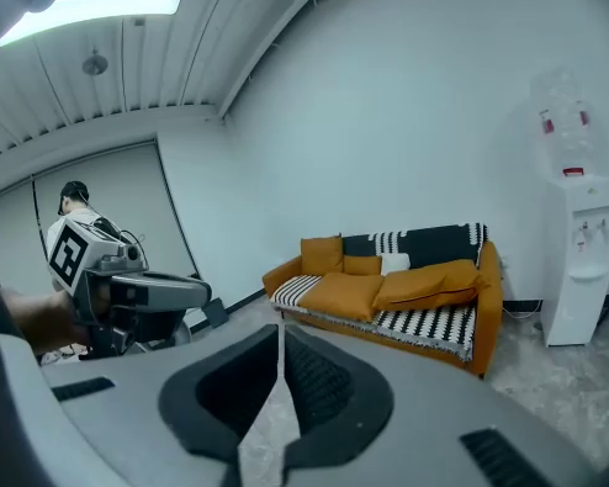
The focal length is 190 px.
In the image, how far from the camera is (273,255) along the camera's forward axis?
2.689 m

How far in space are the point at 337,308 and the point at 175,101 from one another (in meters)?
3.071

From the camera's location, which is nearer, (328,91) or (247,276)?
(328,91)

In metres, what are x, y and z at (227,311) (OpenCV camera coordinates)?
(-0.982, 0.898, 2.225)

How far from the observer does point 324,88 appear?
1293 millimetres

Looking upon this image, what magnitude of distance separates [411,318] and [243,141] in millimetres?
2695

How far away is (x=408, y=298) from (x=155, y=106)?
10.807 feet

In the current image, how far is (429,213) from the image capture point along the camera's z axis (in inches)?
45.48

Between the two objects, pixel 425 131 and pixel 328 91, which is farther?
pixel 328 91

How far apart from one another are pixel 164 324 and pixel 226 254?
2285mm

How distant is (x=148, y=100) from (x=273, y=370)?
297.2cm

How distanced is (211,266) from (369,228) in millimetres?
1879

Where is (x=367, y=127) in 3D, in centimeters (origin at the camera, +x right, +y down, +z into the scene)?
(49.1, -84.6, 121.8)

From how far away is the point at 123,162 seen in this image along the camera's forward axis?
64.09 inches

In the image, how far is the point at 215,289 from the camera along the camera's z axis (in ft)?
7.147

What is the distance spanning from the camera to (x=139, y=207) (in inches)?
70.74

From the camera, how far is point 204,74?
4.993 feet

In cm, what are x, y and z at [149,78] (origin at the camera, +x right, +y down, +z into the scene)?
(-161.8, -179.0, 114.6)

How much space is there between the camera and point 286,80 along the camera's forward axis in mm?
1489

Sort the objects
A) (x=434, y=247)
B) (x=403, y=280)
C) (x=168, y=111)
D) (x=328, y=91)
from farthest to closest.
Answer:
(x=168, y=111), (x=328, y=91), (x=434, y=247), (x=403, y=280)

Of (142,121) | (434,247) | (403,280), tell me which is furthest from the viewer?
(142,121)

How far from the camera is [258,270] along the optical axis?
2.583 m

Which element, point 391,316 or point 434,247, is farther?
point 434,247
